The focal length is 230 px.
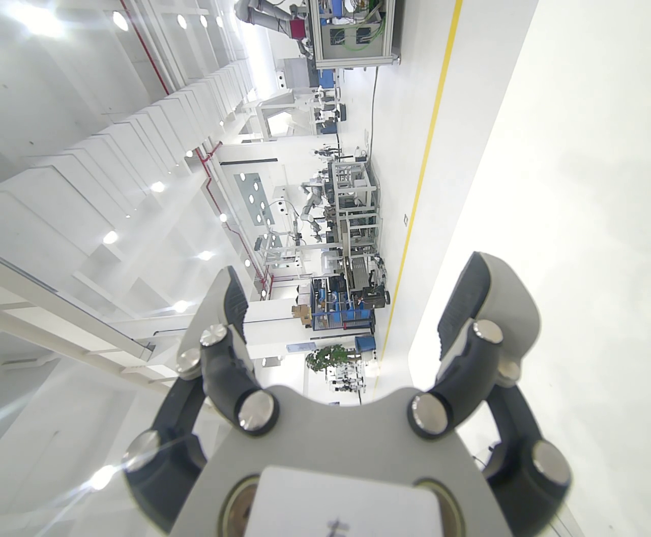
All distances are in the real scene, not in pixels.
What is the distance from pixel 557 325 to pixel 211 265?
22.144 feet

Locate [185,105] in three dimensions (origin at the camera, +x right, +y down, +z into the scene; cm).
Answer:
(-300.5, -274.2, 426.0)

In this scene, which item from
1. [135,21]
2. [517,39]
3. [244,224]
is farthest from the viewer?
[244,224]

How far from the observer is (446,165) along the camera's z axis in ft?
5.839

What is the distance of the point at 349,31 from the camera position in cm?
232.1

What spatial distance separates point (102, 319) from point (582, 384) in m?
5.915

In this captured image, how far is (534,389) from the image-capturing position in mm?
280

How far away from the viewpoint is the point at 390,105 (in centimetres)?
296.4

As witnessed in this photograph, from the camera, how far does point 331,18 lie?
2.310 m

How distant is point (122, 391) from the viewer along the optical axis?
454.0cm

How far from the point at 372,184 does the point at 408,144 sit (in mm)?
1598

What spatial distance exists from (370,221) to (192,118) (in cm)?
403.3

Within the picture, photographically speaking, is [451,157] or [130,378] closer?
[451,157]

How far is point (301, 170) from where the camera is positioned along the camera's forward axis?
6.271 metres

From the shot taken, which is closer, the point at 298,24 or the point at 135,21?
the point at 298,24

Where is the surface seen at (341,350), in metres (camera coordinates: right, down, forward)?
(-0.105, 2.573, 5.845)

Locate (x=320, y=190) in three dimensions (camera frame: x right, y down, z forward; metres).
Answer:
(-0.446, -1.111, 4.147)

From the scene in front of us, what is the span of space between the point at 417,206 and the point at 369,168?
217.6cm

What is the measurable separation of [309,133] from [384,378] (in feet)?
20.668

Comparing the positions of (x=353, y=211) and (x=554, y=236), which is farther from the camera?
(x=353, y=211)

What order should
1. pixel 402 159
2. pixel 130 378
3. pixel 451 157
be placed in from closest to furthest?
pixel 451 157 → pixel 402 159 → pixel 130 378

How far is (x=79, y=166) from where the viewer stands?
283.7 cm

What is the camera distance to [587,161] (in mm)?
201
